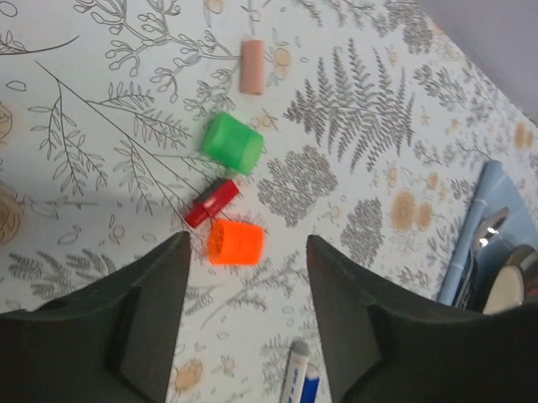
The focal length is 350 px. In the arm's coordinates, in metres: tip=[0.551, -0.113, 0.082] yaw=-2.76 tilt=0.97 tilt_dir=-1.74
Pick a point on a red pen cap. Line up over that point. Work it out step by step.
Red pen cap: pixel (211, 201)
Spot straight below the gripper: (189, 224)
Error right in the image ~ 0.012 m
Error up in the image ~ 0.013 m
Image right, in the arm's axes = (cos(yaw), sin(yaw)) = (cos(-2.76), sin(-2.76)) = (-0.928, -0.372)
Image up, in the arm's axes = (-sin(yaw), cos(yaw)) = (0.372, -0.928)
Move = error right * image right + error up * image up = 0.012 * (-0.928, -0.372) + 0.013 * (0.372, -0.928) = (-0.006, -0.017) m
Goal = tip + move = (0.551, -0.113) + (-0.006, -0.017) = (0.545, -0.130) m
Distance to move = sqrt((-0.006)**2 + (-0.017)**2) = 0.018 m
Already lined up (within 0.02 m)? 0.018 < 0.02, so yes
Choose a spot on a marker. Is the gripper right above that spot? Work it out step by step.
Marker: pixel (298, 362)
Spot straight below the gripper: (189, 224)
Error right in the image ~ 0.089 m
Error up in the image ~ -0.112 m
Image right, in the arm's axes = (cos(yaw), sin(yaw)) = (cos(-2.76), sin(-2.76)) = (-0.928, -0.372)
Image up, in the arm's axes = (-sin(yaw), cos(yaw)) = (0.372, -0.928)
Move = error right * image right + error up * image up = 0.089 * (-0.928, -0.372) + (-0.112) * (0.372, -0.928) = (-0.124, 0.071) m
Goal = tip + move = (0.551, -0.113) + (-0.124, 0.071) = (0.427, -0.042) m
Distance to move = sqrt((-0.124)**2 + 0.071**2) = 0.143 m
Lined up (within 0.02 m)? 0.143 >= 0.02, so no
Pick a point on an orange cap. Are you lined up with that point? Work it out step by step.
Orange cap: pixel (237, 243)
Spot straight below the gripper: (189, 224)
Error right in the image ~ 0.027 m
Error up in the image ~ -0.012 m
Image right, in the arm's axes = (cos(yaw), sin(yaw)) = (cos(-2.76), sin(-2.76)) = (-0.928, -0.372)
Image up, in the arm's axes = (-sin(yaw), cos(yaw)) = (0.372, -0.928)
Move = error right * image right + error up * image up = 0.027 * (-0.928, -0.372) + (-0.012) * (0.372, -0.928) = (-0.030, 0.001) m
Goal = tip + move = (0.551, -0.113) + (-0.030, 0.001) = (0.521, -0.112) m
Distance to move = sqrt((-0.030)**2 + 0.001**2) = 0.030 m
Lined up (within 0.02 m)? 0.030 >= 0.02, so no
